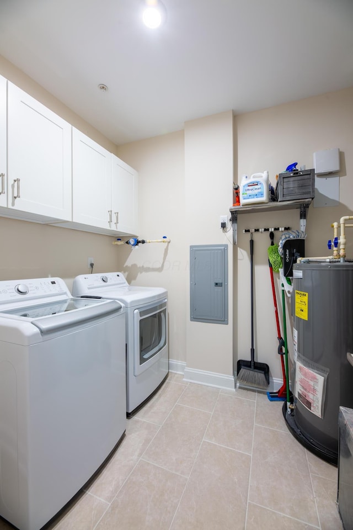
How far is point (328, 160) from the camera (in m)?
1.89
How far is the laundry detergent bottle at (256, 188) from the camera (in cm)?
185.7
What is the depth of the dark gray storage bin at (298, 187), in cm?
177.1
